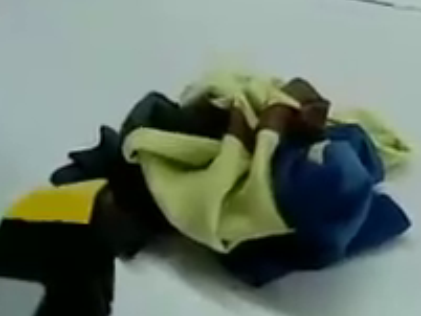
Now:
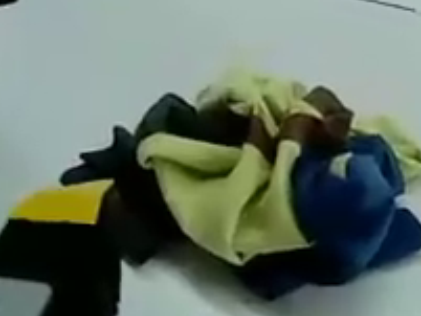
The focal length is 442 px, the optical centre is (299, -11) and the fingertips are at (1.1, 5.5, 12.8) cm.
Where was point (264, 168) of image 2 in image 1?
[245, 157]
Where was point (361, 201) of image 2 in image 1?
[339, 186]
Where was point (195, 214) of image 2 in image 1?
[180, 205]
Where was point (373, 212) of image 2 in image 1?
[351, 196]
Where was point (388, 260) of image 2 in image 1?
[369, 244]
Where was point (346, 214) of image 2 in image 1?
[325, 199]
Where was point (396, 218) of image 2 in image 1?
[375, 203]
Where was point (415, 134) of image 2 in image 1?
[394, 125]
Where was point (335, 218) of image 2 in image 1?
[315, 203]
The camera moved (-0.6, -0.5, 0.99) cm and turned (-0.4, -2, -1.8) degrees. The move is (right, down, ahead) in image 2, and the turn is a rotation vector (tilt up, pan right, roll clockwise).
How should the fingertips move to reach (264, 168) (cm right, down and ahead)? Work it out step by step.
In image 1: (245, 157)
Lens distortion: significant, but it mostly cancels in the depth
With the camera's turn undone = (245, 157) rotated by (0.4, 2, 1.8) degrees = (256, 151)
Shift in y = 151 - 168 = -17 px
Pixels from centre = 151 - (-11) = 162 px
Depth = (focal length * move down - pixels from centre * move ahead) / shift = (442 * (-0.5) - 162 * 0.99) / (-17) = (-221 - 160.38) / (-17) = -381.38 / (-17) = 22.4 cm
Right of the camera ~ -1.8 cm
Down from the camera ~ 9.6 cm
From the fingertips = (right, down, depth) - fingertips = (-1.8, 9.6, 22.4) - (1.1, 5.5, 12.8) = (-2.9, 4.1, 9.6) cm
Would closing now pinch that exact spot? no
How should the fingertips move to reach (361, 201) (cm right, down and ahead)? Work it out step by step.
In image 1: (339, 186)
Lens distortion: too large to triangulate
Depth by eye ~ 19.7 cm
Right of the camera ~ 3.0 cm
Down from the camera ~ 10.4 cm
From the fingertips = (right, down, depth) - fingertips = (3.0, 10.4, 19.7) - (1.1, 5.5, 12.8) = (1.9, 4.9, 6.9) cm
Would closing now pinch that exact spot? no
